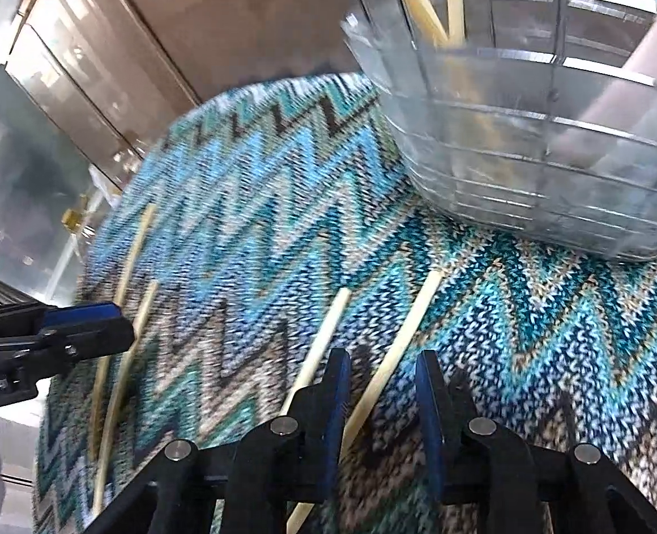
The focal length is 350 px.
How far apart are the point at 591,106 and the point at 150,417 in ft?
0.77

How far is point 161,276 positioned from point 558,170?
0.22 m

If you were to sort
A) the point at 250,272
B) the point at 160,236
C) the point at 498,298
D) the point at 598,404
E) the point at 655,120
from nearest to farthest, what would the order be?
the point at 655,120 → the point at 598,404 → the point at 498,298 → the point at 250,272 → the point at 160,236

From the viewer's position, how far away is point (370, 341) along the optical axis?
0.14 m

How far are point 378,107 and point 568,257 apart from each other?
148 mm

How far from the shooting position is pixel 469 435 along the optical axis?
7.2cm

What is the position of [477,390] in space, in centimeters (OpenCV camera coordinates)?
(5.3, 4.6, 11.3)

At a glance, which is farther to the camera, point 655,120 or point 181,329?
point 181,329

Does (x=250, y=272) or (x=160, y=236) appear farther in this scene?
(x=160, y=236)

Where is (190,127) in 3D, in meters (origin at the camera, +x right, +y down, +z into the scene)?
(-0.136, -0.132, 0.299)

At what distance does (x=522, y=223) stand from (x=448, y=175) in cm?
3.6

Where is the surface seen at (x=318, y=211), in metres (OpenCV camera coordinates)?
(-0.006, -0.029, 0.183)

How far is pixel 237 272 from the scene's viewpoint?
18.7 cm

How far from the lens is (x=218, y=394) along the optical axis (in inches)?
6.19

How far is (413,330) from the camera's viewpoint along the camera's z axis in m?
0.13

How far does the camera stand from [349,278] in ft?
0.52

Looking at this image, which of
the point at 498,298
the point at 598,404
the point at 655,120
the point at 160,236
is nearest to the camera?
the point at 655,120

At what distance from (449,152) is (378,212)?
6.3cm

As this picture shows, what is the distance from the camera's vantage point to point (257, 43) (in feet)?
0.80

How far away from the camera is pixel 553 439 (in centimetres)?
9.3

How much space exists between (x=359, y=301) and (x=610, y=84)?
0.406ft

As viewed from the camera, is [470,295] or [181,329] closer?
[470,295]

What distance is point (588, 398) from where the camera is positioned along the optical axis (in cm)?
9.3
